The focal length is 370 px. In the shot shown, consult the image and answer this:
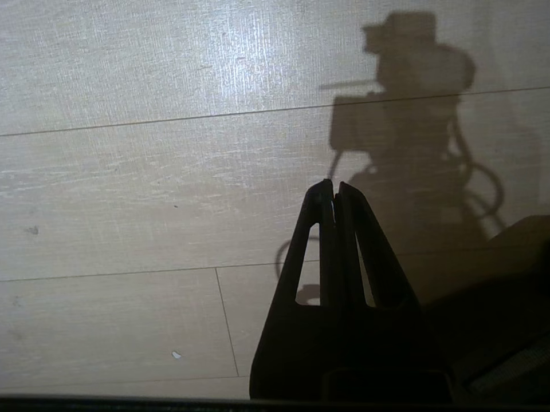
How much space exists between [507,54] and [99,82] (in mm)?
437

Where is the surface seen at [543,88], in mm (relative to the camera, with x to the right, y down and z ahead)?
(291, -128, 381)

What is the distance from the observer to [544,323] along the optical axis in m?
0.285

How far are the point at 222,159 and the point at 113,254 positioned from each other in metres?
0.204

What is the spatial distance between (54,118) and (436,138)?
43.6 centimetres

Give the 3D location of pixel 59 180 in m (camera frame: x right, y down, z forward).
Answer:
(-0.263, -0.031, 0.473)

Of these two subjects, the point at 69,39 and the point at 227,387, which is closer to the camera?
the point at 69,39

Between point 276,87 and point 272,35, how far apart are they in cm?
5.2

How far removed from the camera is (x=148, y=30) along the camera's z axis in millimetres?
396

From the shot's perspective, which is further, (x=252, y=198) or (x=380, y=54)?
(x=252, y=198)

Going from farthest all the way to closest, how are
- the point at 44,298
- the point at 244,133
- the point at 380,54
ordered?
1. the point at 44,298
2. the point at 244,133
3. the point at 380,54

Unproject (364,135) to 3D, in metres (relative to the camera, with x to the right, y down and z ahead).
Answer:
(0.103, -0.080, 0.418)

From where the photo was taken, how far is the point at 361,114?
40.9 centimetres

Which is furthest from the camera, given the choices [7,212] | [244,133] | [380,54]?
[7,212]

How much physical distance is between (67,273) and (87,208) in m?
0.109

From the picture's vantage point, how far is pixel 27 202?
48.8 cm

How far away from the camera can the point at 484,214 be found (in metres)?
0.440

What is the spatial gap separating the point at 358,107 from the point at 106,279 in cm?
40.2

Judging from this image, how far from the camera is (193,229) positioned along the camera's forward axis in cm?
48.2

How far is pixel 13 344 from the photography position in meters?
0.586

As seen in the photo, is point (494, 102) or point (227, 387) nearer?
point (494, 102)

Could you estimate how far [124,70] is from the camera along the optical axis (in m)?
0.414

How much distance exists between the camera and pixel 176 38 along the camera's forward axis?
396mm
